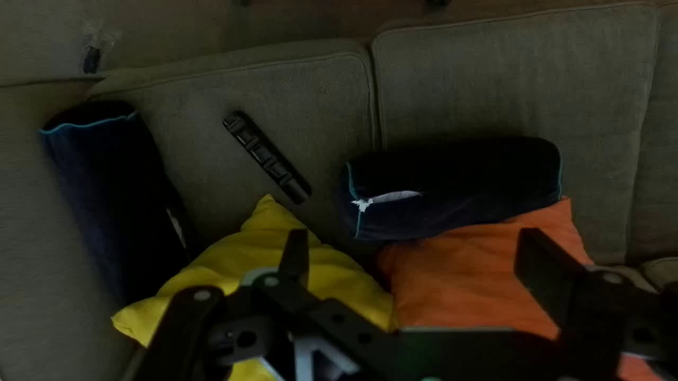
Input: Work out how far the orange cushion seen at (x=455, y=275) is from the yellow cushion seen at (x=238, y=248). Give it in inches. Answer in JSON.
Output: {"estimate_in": 15.3}
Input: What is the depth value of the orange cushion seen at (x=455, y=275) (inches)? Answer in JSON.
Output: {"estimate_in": 26.7}
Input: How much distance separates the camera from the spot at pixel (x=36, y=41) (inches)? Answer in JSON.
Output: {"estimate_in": 43.2}
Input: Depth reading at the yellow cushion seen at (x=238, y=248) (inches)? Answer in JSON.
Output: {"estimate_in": 27.7}
